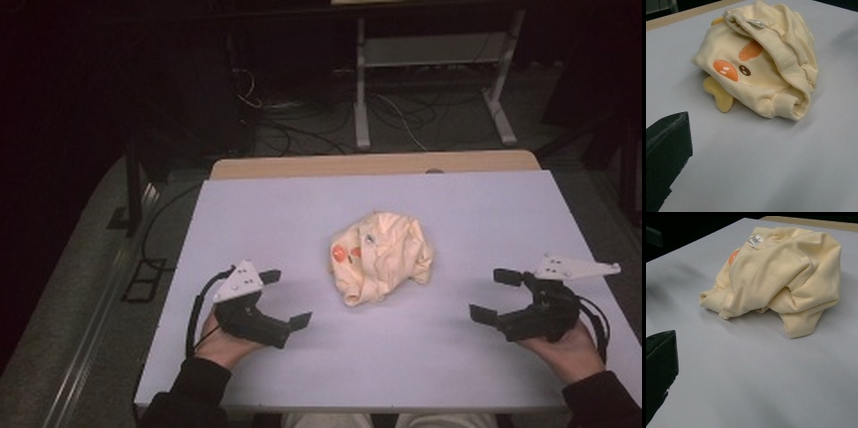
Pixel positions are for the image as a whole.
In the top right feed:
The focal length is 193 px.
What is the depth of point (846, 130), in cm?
22.1
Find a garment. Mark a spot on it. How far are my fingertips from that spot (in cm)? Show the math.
Where the fingertips would meet: pixel (784, 118), depth ≈ 11.4 cm
Garment: pixel (762, 66), depth ≈ 22.6 cm
Ahead = object depth - fingertip depth = 22.6 - 11.4 = 11.2 cm
Right of the fingertips ≈ -1.6 cm
Down from the fingertips ≈ -5.4 cm
Distance = sqrt(ahead^2 + right^2 + down^2) = sqrt(11.2^2 + (-1.6)^2 + (-5.4)^2) = 12.5 cm
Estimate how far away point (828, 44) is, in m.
0.368
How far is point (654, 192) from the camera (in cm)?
6.2
